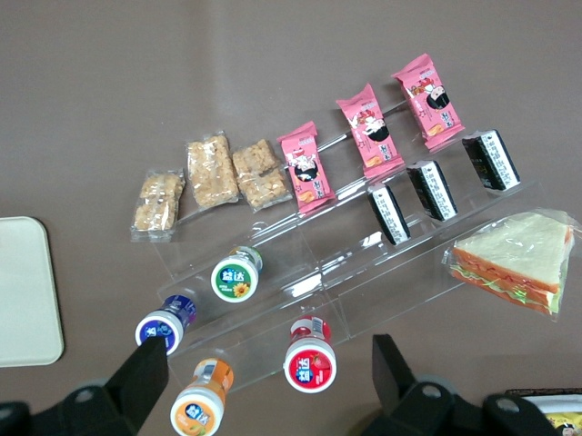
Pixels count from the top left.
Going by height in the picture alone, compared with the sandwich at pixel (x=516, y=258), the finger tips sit lower.
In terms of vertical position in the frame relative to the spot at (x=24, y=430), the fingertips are further up.
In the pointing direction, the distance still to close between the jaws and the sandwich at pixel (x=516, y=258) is 20.2 centimeters.
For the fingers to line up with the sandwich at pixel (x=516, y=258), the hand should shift 23.5 centimeters to the right.
